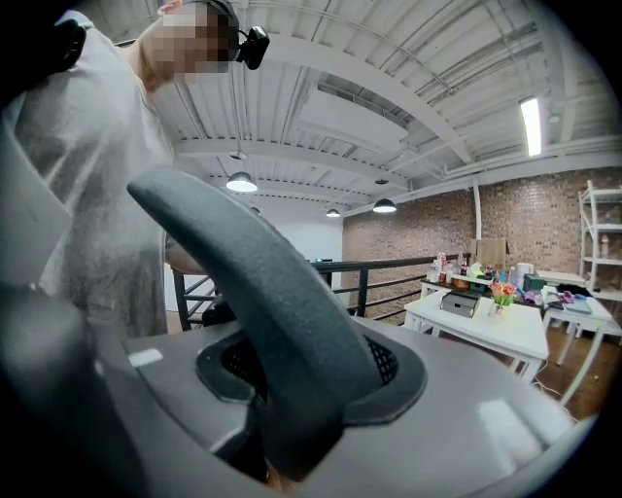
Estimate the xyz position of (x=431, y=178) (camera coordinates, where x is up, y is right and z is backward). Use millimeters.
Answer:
(1786, 3167, -3086)

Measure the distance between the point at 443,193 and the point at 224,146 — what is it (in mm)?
4928

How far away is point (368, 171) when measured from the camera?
123.59 inches

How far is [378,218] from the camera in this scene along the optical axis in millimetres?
5042

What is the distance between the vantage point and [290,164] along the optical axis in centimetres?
339.6

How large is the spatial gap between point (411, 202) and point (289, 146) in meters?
3.627

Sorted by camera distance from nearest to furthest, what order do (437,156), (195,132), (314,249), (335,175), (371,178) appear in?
(195,132), (437,156), (371,178), (335,175), (314,249)

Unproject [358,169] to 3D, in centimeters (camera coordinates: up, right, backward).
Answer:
(172.4, 104.4, -305.1)

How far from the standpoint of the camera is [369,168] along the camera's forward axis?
10.306 feet

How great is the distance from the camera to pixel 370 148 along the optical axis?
2080mm

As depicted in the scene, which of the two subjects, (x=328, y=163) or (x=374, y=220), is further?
(x=374, y=220)

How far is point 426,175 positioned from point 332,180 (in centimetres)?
271.0

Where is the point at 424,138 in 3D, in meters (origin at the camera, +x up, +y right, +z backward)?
(1.902, 1.992, -1.884)

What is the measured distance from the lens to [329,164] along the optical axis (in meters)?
2.845

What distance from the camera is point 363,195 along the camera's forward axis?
17.762ft

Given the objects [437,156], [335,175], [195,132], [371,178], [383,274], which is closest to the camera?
[195,132]

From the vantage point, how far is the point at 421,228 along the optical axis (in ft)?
11.362

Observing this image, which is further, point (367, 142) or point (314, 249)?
point (314, 249)

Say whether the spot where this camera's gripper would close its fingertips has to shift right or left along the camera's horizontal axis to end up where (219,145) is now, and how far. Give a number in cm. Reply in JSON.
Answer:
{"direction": "left", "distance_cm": 171.7}

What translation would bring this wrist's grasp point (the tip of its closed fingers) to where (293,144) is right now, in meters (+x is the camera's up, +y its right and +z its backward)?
(2.023, -0.349, -2.420)

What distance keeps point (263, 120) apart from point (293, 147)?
0.833 m

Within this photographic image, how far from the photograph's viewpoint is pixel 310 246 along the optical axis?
6.480 meters

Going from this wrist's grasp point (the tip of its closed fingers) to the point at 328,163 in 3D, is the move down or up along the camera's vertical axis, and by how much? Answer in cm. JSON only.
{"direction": "up", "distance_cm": 176.0}

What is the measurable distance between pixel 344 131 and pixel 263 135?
145.6 centimetres

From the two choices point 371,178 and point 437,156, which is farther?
point 371,178

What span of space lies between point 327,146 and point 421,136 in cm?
176.8

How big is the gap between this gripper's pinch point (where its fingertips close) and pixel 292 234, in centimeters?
616.4
